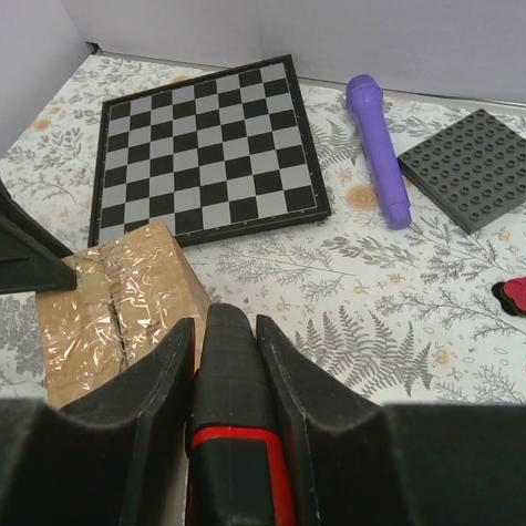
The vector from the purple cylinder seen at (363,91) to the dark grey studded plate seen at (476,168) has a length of 17.5 centimetres.
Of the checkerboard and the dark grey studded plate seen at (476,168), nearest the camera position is the dark grey studded plate.
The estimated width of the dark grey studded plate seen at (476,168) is 13.2 centimetres.
